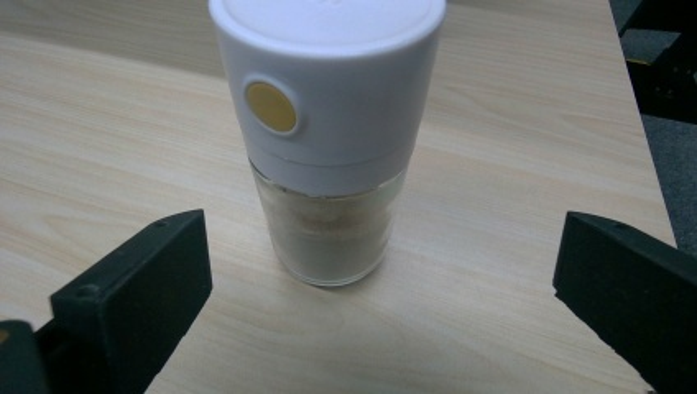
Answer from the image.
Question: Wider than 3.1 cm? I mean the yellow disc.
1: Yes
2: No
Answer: 2: No

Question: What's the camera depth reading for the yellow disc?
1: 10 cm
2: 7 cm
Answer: 1: 10 cm

